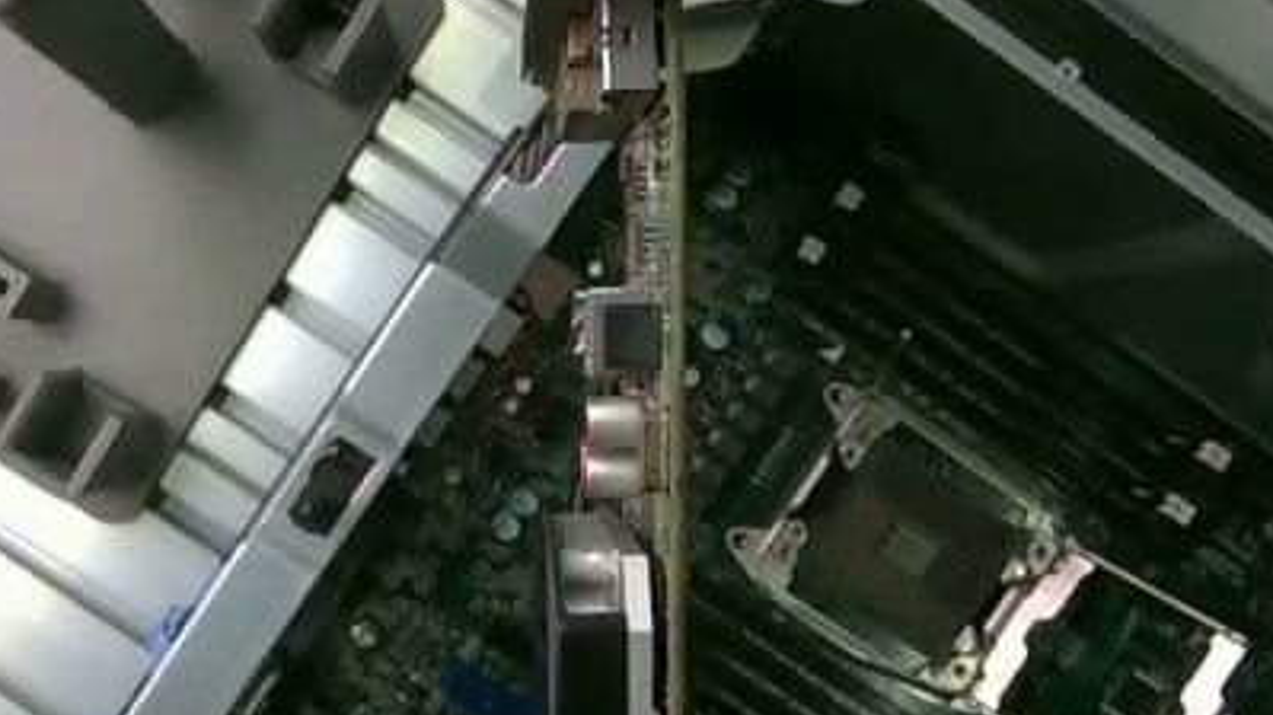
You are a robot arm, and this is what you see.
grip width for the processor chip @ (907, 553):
6 cm
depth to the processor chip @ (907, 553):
41 cm
